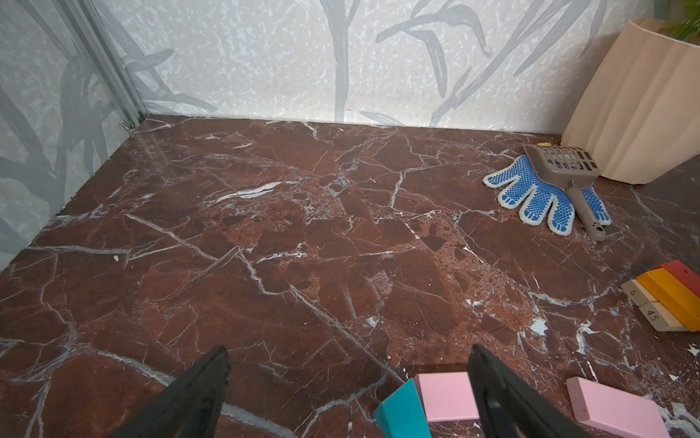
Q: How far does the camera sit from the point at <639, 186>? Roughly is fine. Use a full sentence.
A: In camera coordinates, the point at <639, 186> has a depth of 422 millimeters.
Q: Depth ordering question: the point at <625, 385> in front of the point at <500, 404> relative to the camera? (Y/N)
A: N
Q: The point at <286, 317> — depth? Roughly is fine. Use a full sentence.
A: The estimated depth of the point at <286, 317> from the camera is 239 millimeters.
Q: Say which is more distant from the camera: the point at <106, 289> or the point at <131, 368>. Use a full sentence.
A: In terms of distance to the camera, between the point at <106, 289> and the point at <131, 368> the larger belongs to the point at <106, 289>.
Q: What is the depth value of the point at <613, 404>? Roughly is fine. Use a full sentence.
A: From the look of it, the point at <613, 404> is 201 millimeters from the camera.
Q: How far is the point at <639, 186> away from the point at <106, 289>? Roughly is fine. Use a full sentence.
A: The point at <639, 186> and the point at <106, 289> are 772 millimeters apart.
